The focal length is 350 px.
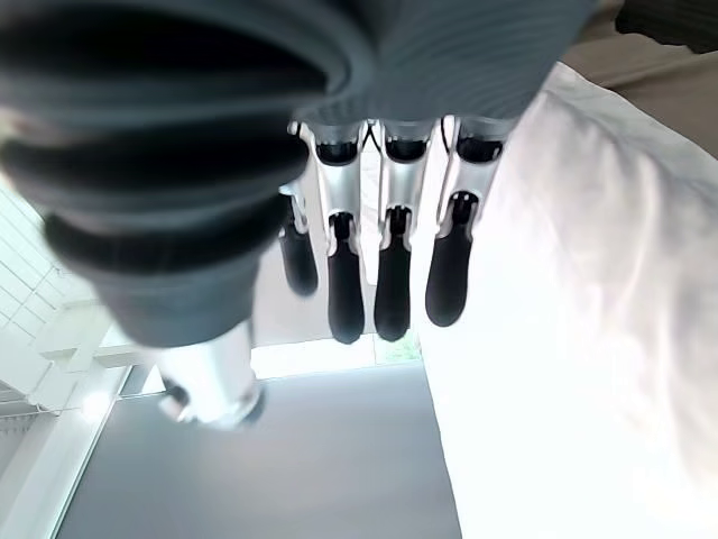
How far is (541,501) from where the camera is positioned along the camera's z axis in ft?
1.58

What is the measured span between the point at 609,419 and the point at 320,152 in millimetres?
357

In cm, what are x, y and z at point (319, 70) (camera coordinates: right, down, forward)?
(-0.4, -3.8, 6.2)

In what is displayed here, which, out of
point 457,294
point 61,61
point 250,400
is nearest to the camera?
point 61,61

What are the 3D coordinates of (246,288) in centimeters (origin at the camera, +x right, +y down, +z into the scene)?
(-4.3, 0.0, 15.7)

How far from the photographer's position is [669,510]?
266 millimetres

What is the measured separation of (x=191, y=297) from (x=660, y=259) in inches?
14.69

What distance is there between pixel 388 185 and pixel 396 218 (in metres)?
0.01

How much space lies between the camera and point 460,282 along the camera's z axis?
6.04 inches

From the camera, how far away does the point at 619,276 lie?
1.080 ft

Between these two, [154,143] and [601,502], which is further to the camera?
[601,502]

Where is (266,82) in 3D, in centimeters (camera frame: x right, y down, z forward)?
(-1.3, -3.5, 6.0)

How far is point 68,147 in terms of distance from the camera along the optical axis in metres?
0.07

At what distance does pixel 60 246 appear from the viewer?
0.12 meters

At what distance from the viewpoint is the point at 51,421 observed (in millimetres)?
2099

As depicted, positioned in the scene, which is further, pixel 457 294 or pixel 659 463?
pixel 659 463

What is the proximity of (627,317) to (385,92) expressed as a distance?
1.130ft

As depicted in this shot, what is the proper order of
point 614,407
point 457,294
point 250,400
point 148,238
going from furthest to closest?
1. point 614,407
2. point 250,400
3. point 457,294
4. point 148,238

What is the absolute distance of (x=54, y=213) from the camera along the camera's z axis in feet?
0.31

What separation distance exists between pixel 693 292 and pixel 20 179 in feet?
1.29

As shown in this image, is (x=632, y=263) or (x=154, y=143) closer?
(x=154, y=143)

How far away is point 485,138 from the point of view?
0.11 m

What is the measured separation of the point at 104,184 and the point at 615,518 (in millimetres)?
463
